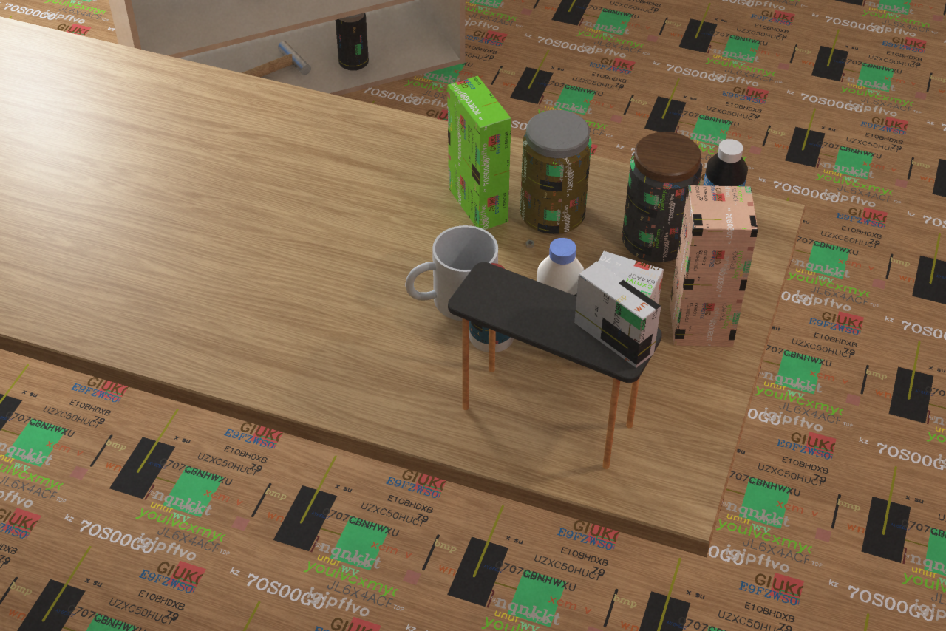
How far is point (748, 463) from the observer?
2.519 metres

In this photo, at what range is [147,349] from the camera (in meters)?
1.662

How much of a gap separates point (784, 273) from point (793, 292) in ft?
3.559

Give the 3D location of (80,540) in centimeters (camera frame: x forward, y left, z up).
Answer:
(240.3, 67.3, -38.6)

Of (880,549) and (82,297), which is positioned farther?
(880,549)

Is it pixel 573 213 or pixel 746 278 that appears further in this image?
pixel 573 213

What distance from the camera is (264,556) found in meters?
2.384

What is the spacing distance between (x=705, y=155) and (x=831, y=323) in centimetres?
53.5

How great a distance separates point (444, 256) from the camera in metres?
1.702

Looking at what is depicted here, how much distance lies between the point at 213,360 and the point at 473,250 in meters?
0.338

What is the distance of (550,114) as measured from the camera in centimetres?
173.4

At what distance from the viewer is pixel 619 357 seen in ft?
4.709

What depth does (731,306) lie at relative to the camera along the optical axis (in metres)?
1.616

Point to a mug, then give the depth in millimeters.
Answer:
(455, 255), 1714 millimeters

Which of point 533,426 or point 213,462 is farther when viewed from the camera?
point 213,462

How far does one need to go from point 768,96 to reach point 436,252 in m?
1.764

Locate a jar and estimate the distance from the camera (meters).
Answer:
[659, 194], 1.672 meters

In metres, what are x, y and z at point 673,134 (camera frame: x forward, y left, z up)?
(1.700, -0.244, 0.219)

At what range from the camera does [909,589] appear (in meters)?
2.346
